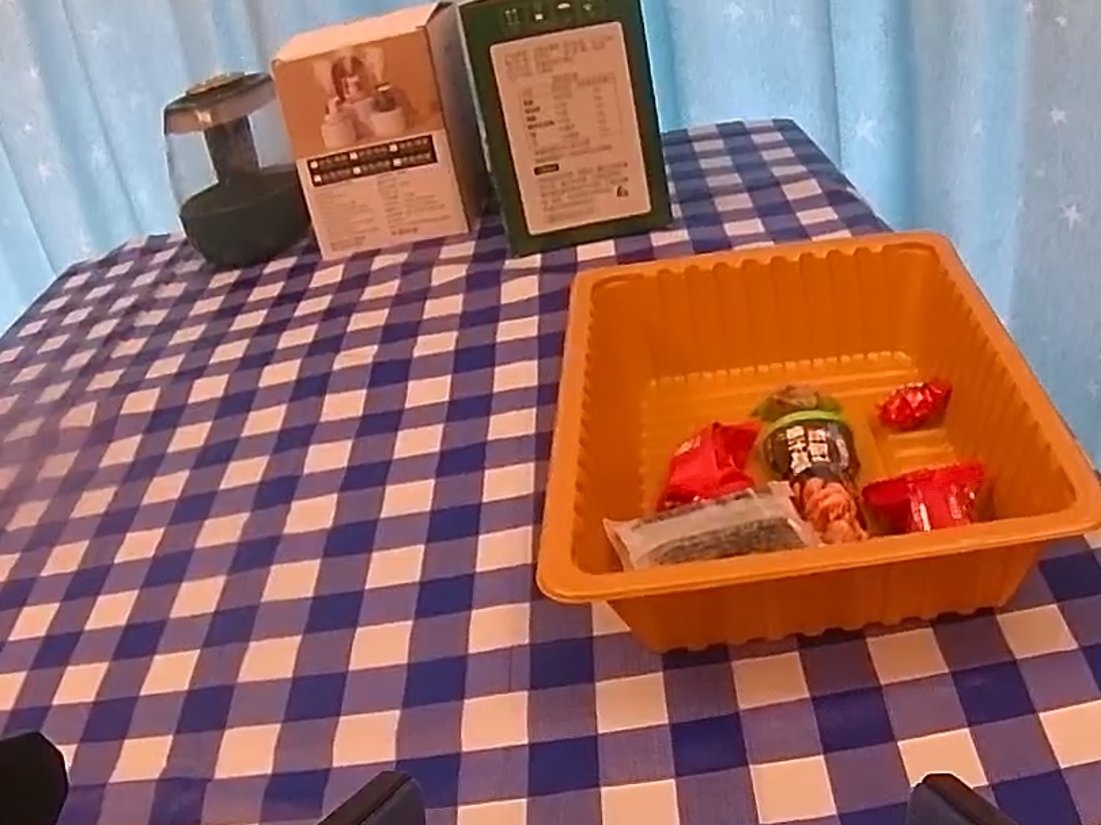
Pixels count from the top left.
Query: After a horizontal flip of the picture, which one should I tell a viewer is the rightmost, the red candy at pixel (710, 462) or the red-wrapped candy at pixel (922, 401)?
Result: the red candy
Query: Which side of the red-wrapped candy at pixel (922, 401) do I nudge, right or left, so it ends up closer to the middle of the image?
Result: right
